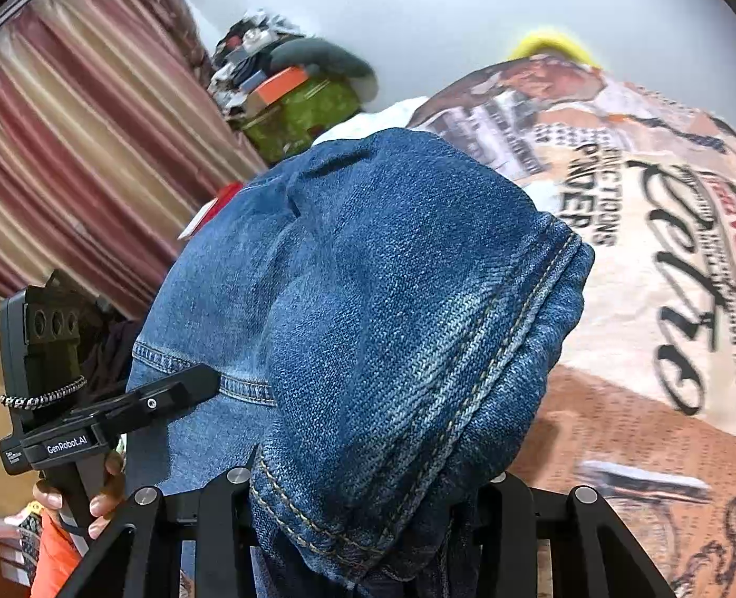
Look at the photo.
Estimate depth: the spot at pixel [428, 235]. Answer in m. Somewhere near 0.075 m.
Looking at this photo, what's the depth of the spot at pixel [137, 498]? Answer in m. 0.055 m from the camera.
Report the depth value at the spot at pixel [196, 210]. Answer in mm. Somewhere near 1452 mm.
